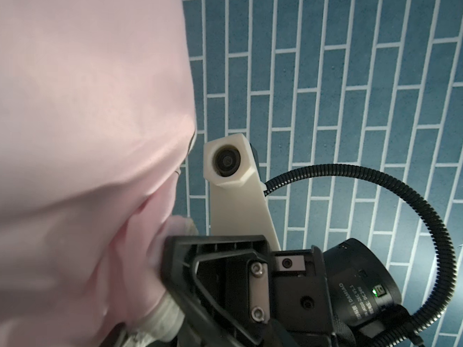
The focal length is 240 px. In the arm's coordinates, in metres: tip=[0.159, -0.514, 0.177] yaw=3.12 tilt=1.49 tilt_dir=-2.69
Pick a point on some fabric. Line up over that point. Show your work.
Fabric: at (32, 112)
Spot straight below the gripper: (182, 312)
Offset right in the picture ≈ -0.050 m
Offset up in the picture ≈ 0.063 m
Picture right, in the arm's axes = (cos(yaw), sin(yaw)) = (cos(3.12), sin(3.12)) = (-1.000, 0.022)
Picture up, in the arm's axes = (-sin(yaw), cos(yaw)) = (-0.022, -1.000)
Move = offset right × picture right + offset up × picture up = -0.050 × (-1.000, 0.022) + 0.063 × (-0.022, -1.000) = (0.049, -0.064) m
Target = tip + move = (0.159, -0.514) + (0.049, -0.064) = (0.208, -0.578) m
Distance to move = √(0.049² + (-0.064)²) = 0.081 m
Lined up before the move (within 0.02 m)? 0.081 ≥ 0.02, so no
